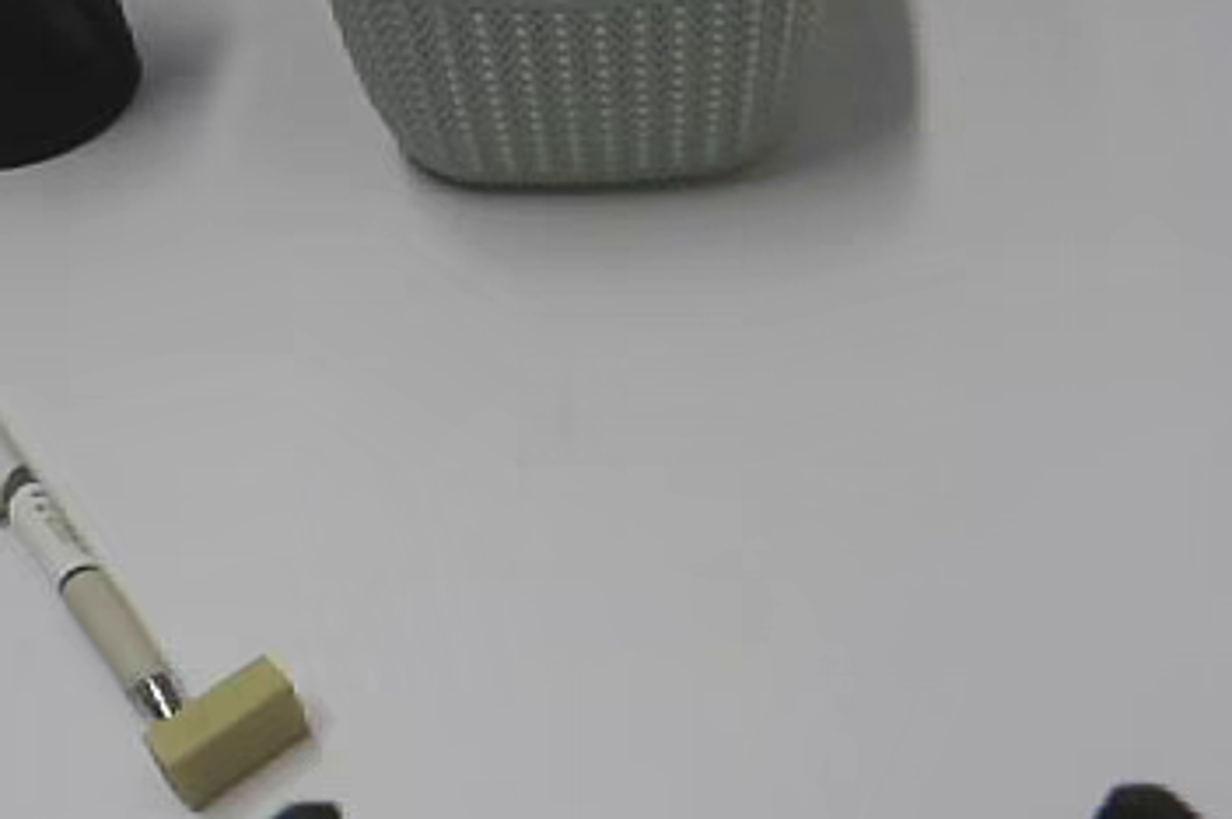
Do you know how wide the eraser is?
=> That'd be about 2.1 cm.
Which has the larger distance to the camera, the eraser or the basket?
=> The farther one is the basket.
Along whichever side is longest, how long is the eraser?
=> That's around 3.1 cm.
